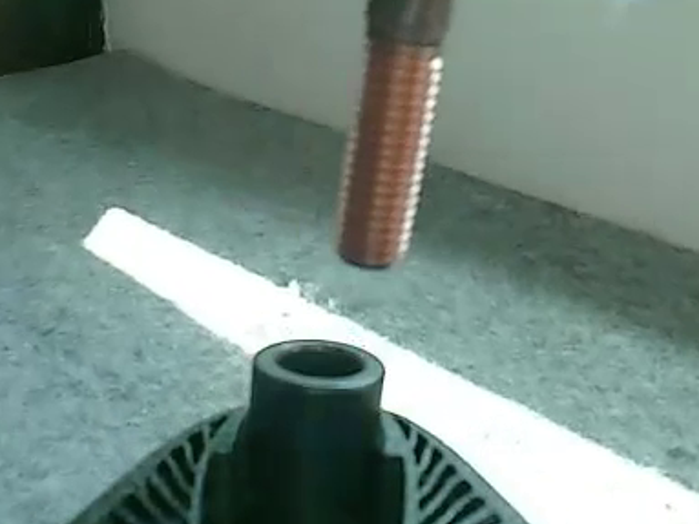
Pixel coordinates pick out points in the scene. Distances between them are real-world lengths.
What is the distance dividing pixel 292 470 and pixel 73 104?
0.587m

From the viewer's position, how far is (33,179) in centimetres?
51.8

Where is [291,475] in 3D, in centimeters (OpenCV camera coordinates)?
(-0.8, 2.9, 11.1)

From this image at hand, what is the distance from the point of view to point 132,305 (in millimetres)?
399

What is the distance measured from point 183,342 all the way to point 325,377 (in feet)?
0.862

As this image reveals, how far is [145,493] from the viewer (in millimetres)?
103

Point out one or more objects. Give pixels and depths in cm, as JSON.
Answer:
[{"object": "black sleeve", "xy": [316, 466], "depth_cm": 11.0}]

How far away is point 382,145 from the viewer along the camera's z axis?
0.096 meters

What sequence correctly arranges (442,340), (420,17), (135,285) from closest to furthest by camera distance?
1. (420,17)
2. (442,340)
3. (135,285)

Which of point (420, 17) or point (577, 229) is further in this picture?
point (577, 229)

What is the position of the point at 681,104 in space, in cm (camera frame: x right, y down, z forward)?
(18.2, -8.6, 45.3)

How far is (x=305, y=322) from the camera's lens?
39.2cm

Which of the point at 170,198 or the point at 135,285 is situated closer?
the point at 135,285

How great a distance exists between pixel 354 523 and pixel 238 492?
17mm

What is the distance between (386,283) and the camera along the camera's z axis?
1.399 feet

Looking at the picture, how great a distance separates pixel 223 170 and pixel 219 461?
448 mm

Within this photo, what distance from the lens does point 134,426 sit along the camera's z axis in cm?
32.4

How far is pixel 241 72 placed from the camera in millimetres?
665
